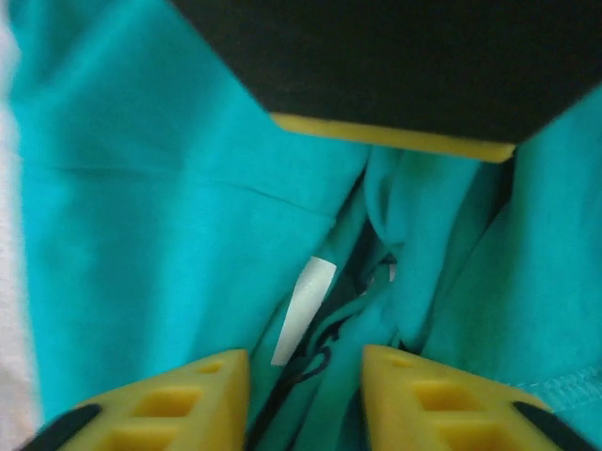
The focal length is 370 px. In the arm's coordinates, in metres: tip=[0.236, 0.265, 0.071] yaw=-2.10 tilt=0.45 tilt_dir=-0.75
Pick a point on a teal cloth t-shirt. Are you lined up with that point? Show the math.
Teal cloth t-shirt: at (179, 213)
Spot straight below the gripper: (302, 352)
Gap right in the picture ≈ -0.035 m
Gap up in the picture ≈ 0.040 m
Picture right, in the arm's axes = (cos(yaw), sin(yaw)) = (cos(-2.10), sin(-2.10)) = (-0.505, -0.863)
Picture up, in the arm's axes = (-sin(yaw), cos(yaw)) = (0.863, -0.505)
Move = gap right × picture right + gap up × picture up = -0.035 × (-0.505, -0.863) + 0.040 × (0.863, -0.505) = (0.052, 0.010) m
New position = tip + move = (0.236, 0.265) + (0.052, 0.010) = (0.288, 0.275) m
Distance to move = √(0.052² + 0.010²) = 0.053 m
Lined up (within 0.02 m)? 0.053 ≥ 0.02, so no
